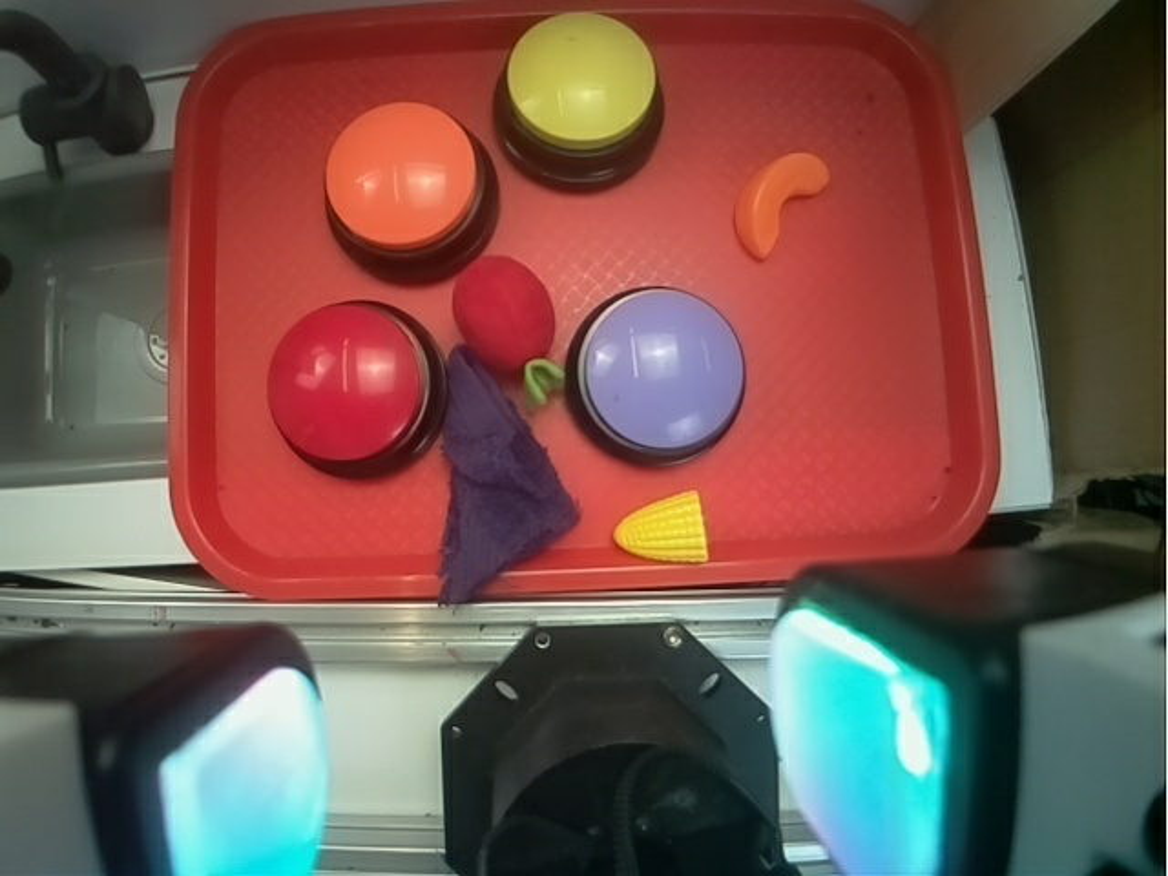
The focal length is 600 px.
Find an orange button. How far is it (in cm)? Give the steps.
Location: (404, 174)
Edge pixels: (327, 176), (475, 176)
Span in pixels = 475 - 327 = 148 px
Actual span: about 6.9 cm
Distance from the camera = focal length * actual span / span in pixels = 600 * 6.9 / 148 = 28.0 cm
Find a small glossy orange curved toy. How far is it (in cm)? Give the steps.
Location: (796, 174)
Edge pixels: (739, 240), (811, 153)
Span in pixels = sqrt((811 - 739)^2 + (240 - 153)^2) = 113 px
Actual span: about 5.9 cm
Distance from the camera = focal length * actual span / span in pixels = 600 * 5.9 / 113 = 31.3 cm
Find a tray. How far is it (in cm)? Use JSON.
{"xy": [858, 455], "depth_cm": 30.2}
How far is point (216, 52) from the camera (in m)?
0.30
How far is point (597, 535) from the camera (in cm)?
29.6
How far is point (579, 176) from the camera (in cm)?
29.6
